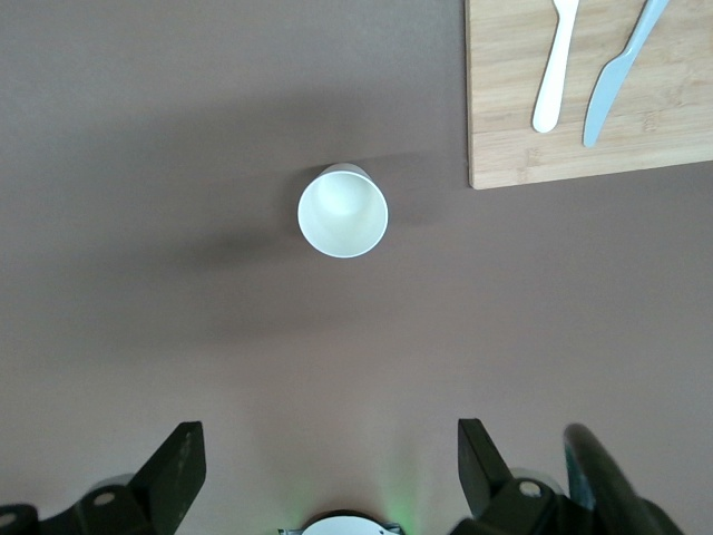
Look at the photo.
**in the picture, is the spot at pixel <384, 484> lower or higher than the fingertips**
Lower

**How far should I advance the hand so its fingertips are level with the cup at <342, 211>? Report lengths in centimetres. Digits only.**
28.8

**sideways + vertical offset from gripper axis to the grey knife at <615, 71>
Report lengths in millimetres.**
right 239, then up 208

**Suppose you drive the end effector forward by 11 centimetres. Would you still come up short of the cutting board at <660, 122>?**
Yes

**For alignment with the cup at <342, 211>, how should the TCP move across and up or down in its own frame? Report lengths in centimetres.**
left 0.3, then up 8.6

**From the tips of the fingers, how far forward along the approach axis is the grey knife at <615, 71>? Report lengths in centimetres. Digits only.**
23.6

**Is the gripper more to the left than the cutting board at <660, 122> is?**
Yes

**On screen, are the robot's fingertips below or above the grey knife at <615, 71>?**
Below

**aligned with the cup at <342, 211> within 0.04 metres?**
No

